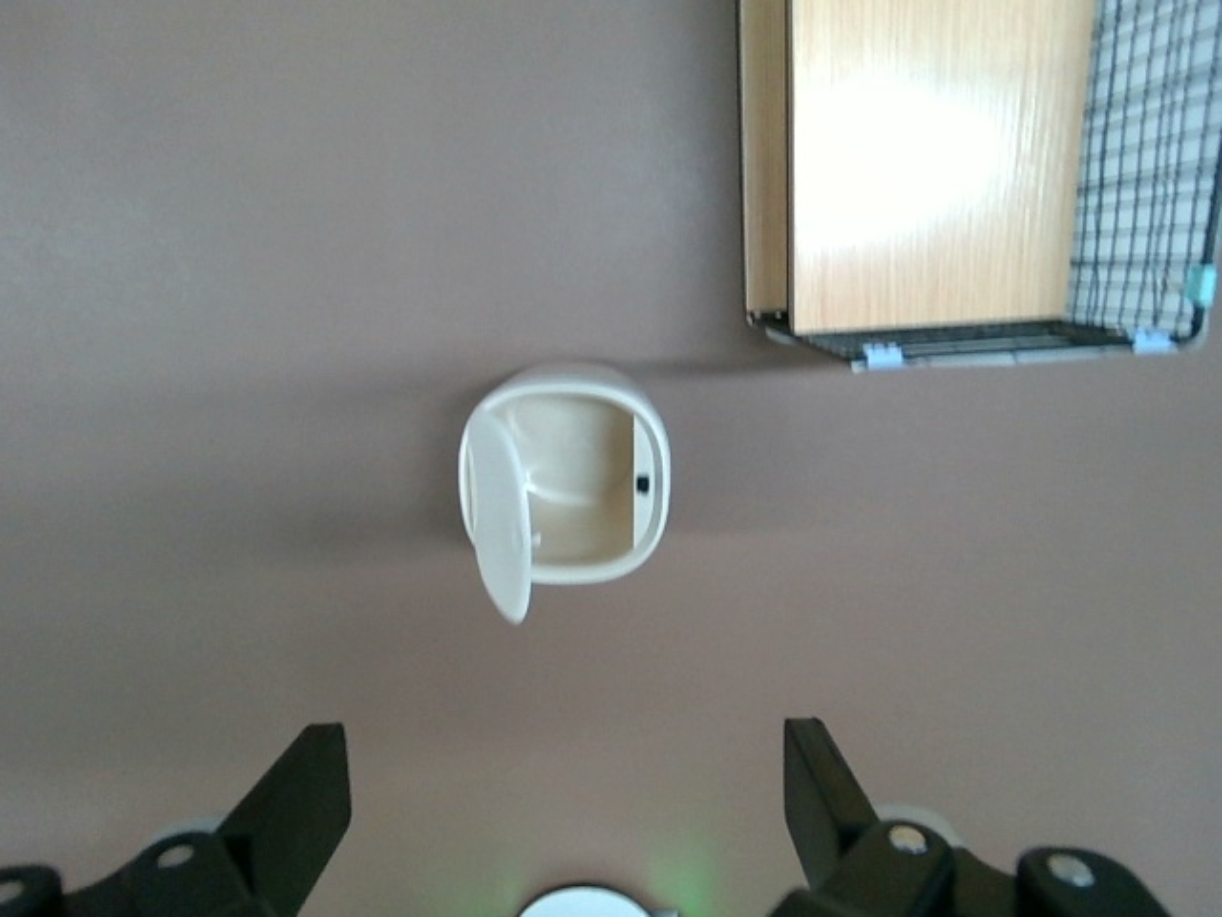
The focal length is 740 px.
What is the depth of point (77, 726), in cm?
65.4
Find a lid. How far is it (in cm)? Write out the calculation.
Location: (499, 478)
Opposite edges: (490, 412), (509, 619)
Span in pixels = sqrt((509 - 490)^2 + (619 - 412)^2) = 208 px
Physical span: about 12.6 cm
Distance = focal length * physical span / span in pixels = 740 * 12.6 / 208 = 44.8 cm
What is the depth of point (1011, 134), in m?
0.388
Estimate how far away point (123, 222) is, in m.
0.545
